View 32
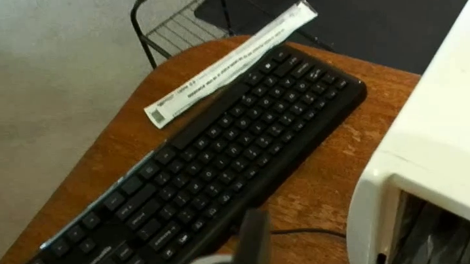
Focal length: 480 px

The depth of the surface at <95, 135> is one hundred sixty-five centimetres.
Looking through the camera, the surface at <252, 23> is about one hundred sixty-five centimetres away.
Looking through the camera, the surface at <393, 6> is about one hundred seventy-eight centimetres away.
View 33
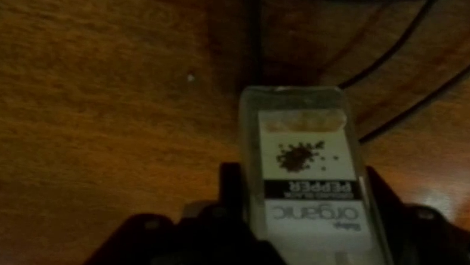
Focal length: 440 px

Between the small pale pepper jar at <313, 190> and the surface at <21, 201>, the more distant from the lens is the surface at <21, 201>.
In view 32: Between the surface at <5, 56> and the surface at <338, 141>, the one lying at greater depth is the surface at <5, 56>.
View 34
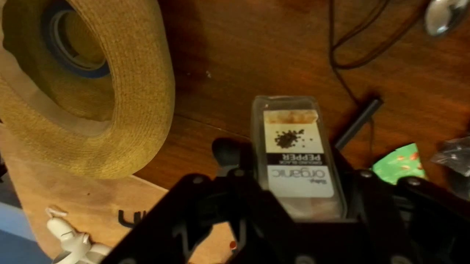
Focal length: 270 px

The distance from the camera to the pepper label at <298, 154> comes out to fourteen centimetres.
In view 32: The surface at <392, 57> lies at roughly one hundred sixty-four centimetres from the camera.
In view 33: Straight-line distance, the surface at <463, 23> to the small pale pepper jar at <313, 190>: ten centimetres.
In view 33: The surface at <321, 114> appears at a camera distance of sixteen centimetres.
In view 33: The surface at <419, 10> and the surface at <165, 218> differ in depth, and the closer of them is the surface at <165, 218>.
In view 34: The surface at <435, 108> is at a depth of thirty-six centimetres.
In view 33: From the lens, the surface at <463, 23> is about eighteen centimetres away.
